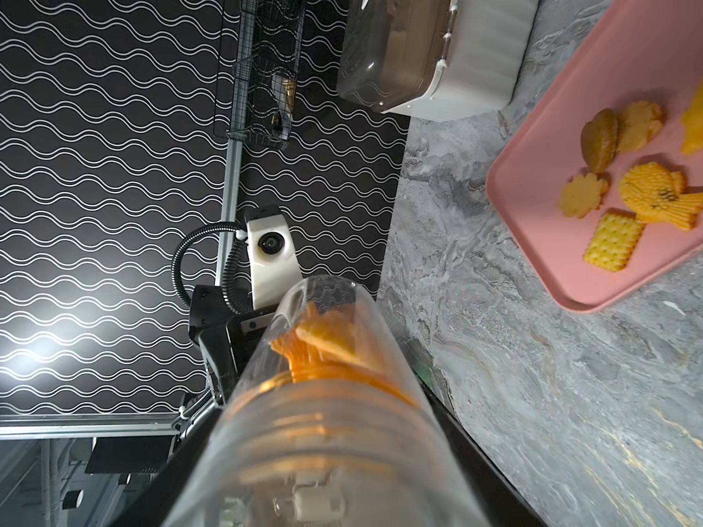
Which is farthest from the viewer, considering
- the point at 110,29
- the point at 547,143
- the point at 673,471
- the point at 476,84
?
the point at 110,29

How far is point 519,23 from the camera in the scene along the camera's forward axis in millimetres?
389

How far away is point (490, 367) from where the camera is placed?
41.8 centimetres

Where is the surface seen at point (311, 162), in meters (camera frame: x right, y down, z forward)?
(-0.102, -0.232, 0.714)

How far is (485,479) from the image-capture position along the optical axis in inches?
2.81

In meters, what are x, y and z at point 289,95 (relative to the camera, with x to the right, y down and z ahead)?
(-0.116, -0.286, 0.527)

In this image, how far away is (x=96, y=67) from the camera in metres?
0.53

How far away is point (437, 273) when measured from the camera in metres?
0.54

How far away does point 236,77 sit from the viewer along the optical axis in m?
0.60

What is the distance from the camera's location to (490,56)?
386 mm

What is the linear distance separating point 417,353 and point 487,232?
0.26 metres

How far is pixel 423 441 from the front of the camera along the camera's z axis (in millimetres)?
72

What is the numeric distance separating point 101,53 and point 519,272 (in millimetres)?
810

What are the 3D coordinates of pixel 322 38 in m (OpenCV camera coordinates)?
(-0.068, -0.481, 0.665)

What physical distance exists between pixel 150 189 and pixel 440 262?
610mm

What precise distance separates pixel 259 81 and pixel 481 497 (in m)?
0.73

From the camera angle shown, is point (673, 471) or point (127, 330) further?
point (127, 330)

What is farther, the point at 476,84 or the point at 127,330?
the point at 127,330

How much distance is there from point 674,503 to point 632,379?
0.268 ft

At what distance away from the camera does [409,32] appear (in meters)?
0.36

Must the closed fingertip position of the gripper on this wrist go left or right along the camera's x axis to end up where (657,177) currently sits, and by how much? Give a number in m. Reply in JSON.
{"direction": "right", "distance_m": 0.254}

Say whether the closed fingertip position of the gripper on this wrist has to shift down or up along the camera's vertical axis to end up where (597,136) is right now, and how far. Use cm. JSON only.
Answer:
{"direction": "up", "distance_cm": 15.9}

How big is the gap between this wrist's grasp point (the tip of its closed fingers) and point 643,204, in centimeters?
31.4

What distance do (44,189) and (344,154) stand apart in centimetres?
63.8

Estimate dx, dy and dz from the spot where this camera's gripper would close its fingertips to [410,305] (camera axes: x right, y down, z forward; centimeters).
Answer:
(12.5, 3.2, 52.5)

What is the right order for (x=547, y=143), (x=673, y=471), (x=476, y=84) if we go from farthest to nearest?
(x=476, y=84)
(x=547, y=143)
(x=673, y=471)

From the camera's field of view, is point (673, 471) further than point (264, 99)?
No
